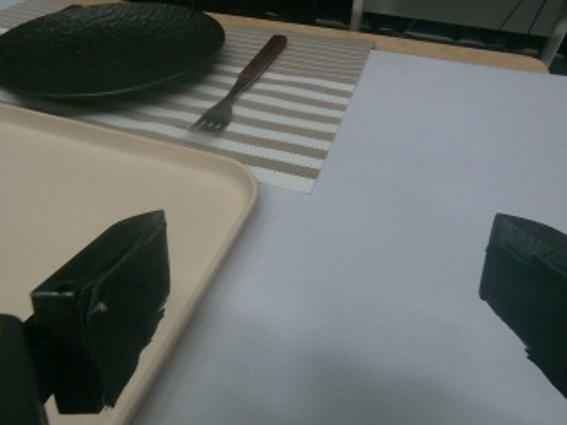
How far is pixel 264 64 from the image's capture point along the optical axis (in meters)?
0.353

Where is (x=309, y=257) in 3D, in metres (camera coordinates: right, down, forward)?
(0.014, 0.024, 0.207)

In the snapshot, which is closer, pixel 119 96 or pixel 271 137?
pixel 271 137

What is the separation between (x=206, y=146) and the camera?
0.904ft

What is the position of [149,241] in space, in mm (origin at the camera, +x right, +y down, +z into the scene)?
(-28, 6, 81)

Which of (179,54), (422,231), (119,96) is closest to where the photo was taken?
(422,231)

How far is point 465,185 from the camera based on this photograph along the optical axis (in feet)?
0.818

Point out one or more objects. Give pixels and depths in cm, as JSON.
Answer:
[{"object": "fork", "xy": [238, 85], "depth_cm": 33.0}]

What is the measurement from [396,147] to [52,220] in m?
0.227

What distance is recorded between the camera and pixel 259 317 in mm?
182

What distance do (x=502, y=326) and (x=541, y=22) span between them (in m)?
1.622

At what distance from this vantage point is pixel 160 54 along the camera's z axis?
1.200ft

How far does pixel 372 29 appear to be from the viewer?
6.464 feet

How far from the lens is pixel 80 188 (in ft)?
0.789

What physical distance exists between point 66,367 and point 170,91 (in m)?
0.302

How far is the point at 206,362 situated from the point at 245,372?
18mm

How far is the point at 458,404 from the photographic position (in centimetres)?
15.4

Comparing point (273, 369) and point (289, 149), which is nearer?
point (273, 369)
